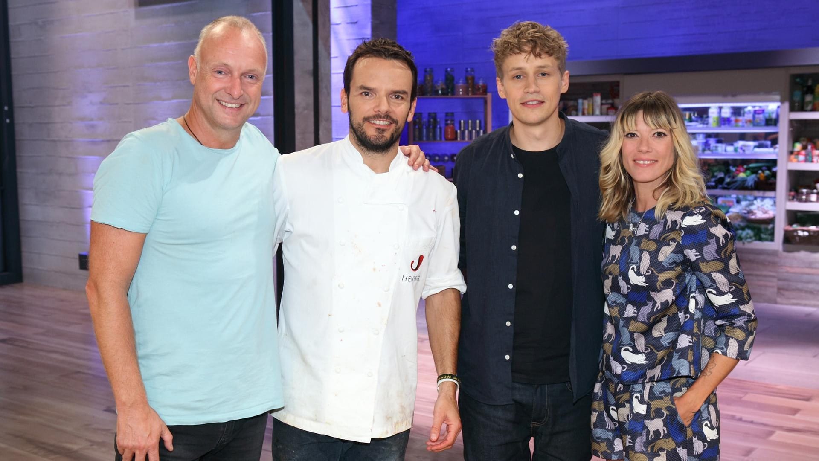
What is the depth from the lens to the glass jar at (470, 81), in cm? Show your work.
Opposite edges: (469, 67), (470, 95)
Real size across the line of sight ~ 30.4 cm
Apparent size = sqrt((470 - 469)**2 + (95 - 67)**2) = 28 px
Focal length ~ 750 px
Distance = focal length * real size / apparent size = 750 * 30.4 / 28 = 814.3 cm
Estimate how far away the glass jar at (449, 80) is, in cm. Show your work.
Opposite edges: (449, 68), (449, 95)
Real size across the line of sight ~ 31.0 cm
Apparent size = 95 - 68 = 27 px
Distance = focal length * real size / apparent size = 750 * 31.0 / 27 = 861.1 cm
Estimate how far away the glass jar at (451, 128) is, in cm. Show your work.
Opposite edges: (450, 112), (450, 140)
Real size across the line of sight ~ 31.8 cm
Apparent size = 140 - 112 = 28 px
Distance = focal length * real size / apparent size = 750 * 31.8 / 28 = 851.8 cm
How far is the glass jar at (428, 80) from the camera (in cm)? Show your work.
Opposite edges: (428, 67), (428, 95)
Real size across the line of sight ~ 31.9 cm
Apparent size = 95 - 67 = 28 px
Distance = focal length * real size / apparent size = 750 * 31.9 / 28 = 854.5 cm
